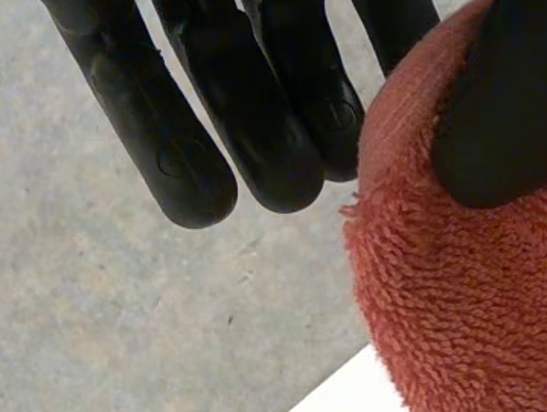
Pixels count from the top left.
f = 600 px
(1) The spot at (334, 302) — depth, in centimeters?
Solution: 56.4 cm
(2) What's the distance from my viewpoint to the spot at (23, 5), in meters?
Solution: 0.530 m
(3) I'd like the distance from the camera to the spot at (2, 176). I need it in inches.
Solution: 20.4 in
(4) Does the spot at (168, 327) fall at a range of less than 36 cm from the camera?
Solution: No
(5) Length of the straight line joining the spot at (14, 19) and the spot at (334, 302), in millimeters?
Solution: 367 mm
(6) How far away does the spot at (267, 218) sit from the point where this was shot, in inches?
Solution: 22.0 in
